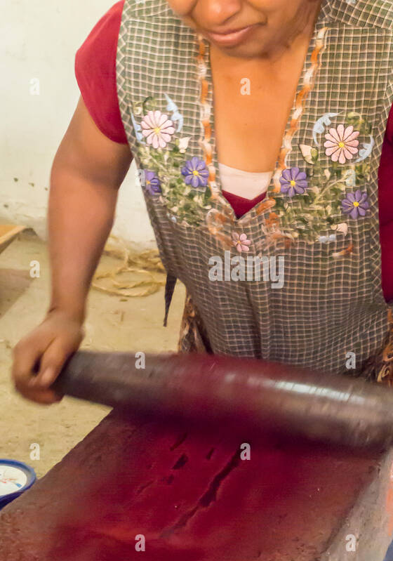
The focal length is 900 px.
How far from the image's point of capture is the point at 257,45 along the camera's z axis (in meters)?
1.47

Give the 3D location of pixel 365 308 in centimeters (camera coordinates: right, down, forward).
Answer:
(34, 6, 181)

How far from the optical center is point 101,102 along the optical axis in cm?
177

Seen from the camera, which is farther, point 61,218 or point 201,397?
point 61,218

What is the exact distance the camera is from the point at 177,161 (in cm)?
171

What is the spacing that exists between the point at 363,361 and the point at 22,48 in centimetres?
280

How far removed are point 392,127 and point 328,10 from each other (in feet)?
0.78

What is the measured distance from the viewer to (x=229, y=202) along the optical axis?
5.54 feet

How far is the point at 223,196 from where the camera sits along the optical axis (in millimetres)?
1680

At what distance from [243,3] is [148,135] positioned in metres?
0.40

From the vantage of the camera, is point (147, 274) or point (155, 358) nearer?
point (155, 358)

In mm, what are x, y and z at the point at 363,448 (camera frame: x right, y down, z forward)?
(274, 276, 1464)

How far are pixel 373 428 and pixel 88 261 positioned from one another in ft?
2.57

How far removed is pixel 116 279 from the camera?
158 inches

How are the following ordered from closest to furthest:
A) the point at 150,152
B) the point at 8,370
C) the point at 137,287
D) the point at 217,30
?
the point at 217,30 < the point at 150,152 < the point at 8,370 < the point at 137,287

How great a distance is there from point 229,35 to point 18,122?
2.99 meters

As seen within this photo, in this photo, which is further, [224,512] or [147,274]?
[147,274]

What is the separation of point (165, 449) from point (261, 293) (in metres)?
0.35

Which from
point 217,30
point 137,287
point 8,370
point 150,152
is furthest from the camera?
point 137,287

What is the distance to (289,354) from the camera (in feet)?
6.15

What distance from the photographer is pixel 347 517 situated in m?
1.45

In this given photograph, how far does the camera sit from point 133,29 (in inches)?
67.4

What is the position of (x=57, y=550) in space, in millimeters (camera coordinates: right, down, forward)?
(-213, 413, 1384)
